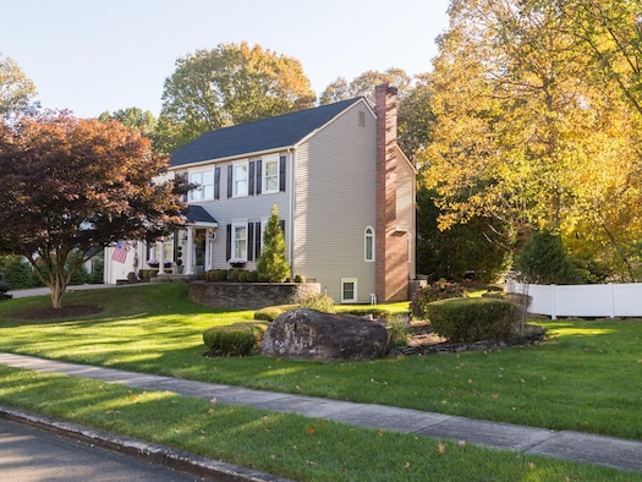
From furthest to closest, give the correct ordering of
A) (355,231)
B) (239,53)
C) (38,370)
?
(239,53) → (355,231) → (38,370)

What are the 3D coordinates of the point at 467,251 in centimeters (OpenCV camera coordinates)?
(909, 64, 3614)

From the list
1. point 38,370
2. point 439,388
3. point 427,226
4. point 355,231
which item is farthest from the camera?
point 427,226

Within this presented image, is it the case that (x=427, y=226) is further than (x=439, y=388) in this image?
Yes

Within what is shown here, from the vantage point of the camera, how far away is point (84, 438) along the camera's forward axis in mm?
6440

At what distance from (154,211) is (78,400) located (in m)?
15.0

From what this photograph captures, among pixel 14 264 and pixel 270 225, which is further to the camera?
pixel 14 264

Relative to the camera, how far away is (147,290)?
25.8 metres

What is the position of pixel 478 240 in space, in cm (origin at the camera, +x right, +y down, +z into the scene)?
(979, -4, 3618)

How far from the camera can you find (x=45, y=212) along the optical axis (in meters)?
20.3

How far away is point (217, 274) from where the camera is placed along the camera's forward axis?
25.9 metres

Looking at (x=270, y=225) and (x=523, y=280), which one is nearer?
(x=523, y=280)

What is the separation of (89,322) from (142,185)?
17.3 ft

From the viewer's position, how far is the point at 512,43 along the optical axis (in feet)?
71.3

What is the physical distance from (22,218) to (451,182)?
54.8ft

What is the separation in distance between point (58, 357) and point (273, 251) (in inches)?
496

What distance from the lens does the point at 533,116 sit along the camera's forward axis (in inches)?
909

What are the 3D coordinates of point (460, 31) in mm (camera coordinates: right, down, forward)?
(5737, -8625, 24035)

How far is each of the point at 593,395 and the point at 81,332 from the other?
14099mm

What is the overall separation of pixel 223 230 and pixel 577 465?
25.0 metres

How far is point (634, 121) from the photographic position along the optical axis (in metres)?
21.2

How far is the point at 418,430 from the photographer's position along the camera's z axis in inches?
234

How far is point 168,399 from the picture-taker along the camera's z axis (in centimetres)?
760
